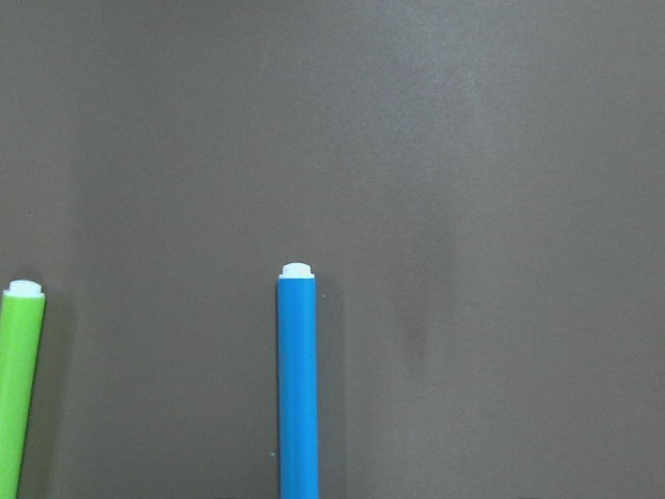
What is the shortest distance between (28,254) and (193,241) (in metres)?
0.068

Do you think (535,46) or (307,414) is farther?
(535,46)

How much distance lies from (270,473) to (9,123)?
0.595 ft

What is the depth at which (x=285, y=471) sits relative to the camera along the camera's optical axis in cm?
18.6

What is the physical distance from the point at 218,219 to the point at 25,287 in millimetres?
79

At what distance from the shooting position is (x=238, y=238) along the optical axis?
0.199 metres

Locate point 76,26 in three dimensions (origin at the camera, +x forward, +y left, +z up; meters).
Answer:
(0.204, 0.110, 0.095)

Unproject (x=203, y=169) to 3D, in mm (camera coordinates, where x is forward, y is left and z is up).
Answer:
(201, 54, 33)

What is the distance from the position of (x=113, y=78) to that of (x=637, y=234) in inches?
9.11

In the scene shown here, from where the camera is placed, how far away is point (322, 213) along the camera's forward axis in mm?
201

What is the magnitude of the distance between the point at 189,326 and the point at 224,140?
79 mm

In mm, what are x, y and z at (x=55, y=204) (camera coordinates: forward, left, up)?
(199, 115, 18)

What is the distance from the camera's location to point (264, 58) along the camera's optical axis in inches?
8.05

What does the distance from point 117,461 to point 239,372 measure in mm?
60

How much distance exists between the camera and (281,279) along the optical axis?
0.624ft

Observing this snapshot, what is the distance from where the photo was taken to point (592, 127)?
20.5 centimetres

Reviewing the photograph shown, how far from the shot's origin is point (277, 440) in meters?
0.193

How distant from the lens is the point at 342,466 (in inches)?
7.60

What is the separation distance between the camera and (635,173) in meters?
0.204
